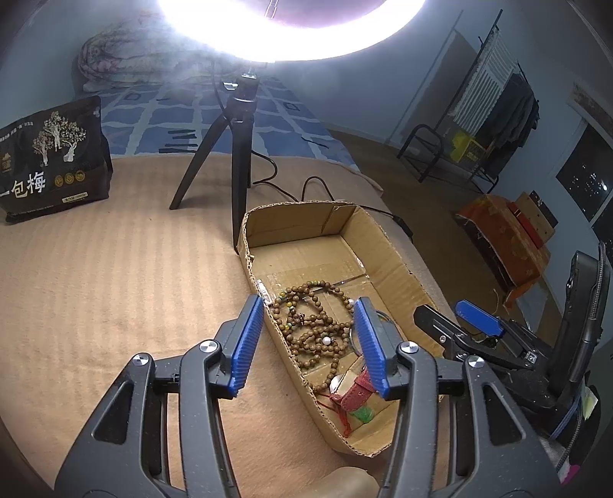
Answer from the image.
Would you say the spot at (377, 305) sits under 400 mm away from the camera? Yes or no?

Yes

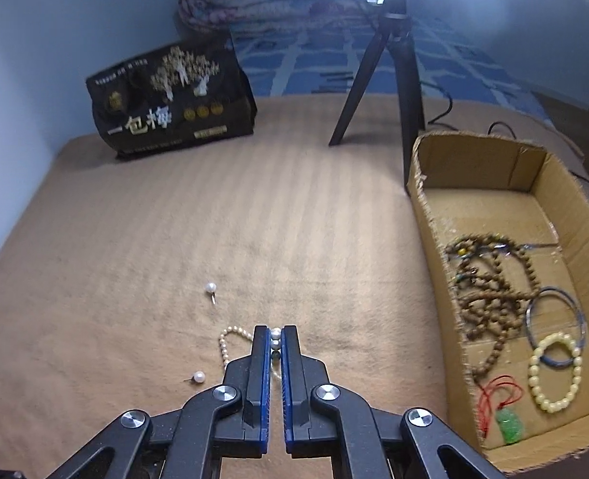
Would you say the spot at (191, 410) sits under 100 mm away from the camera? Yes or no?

Yes

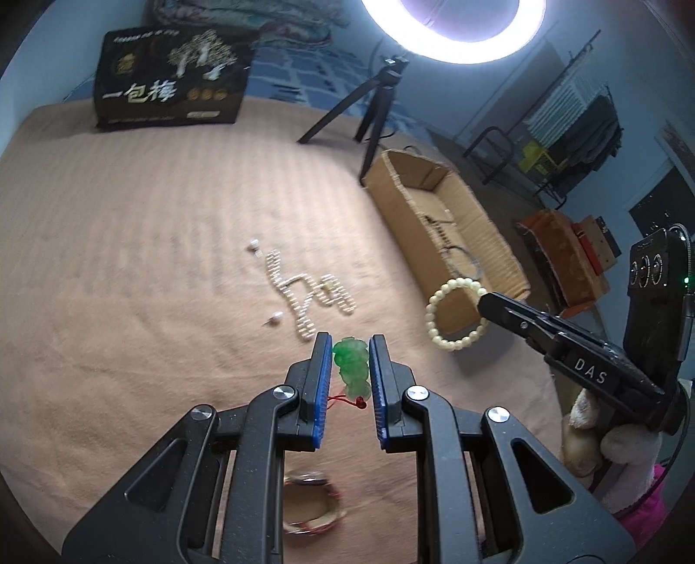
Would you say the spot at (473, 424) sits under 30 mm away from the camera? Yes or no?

No

